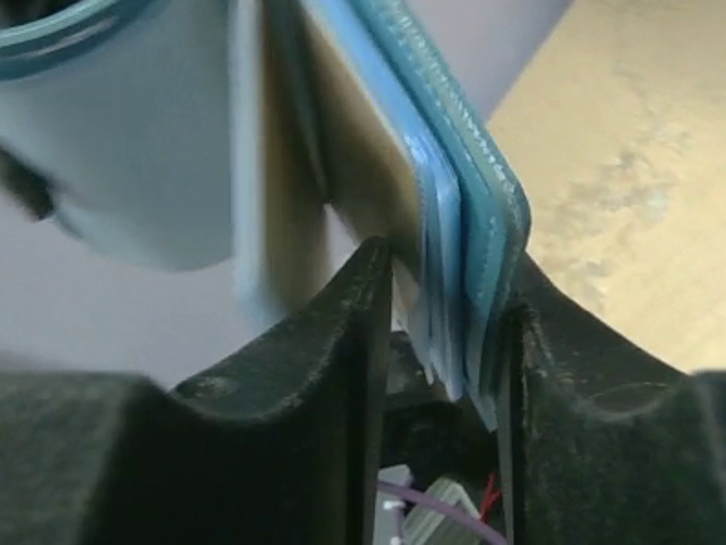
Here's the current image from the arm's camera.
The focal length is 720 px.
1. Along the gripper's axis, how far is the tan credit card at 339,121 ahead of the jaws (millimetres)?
9 mm.
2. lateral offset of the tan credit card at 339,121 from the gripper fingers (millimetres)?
Left by 18 mm.
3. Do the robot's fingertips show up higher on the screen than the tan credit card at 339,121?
No.
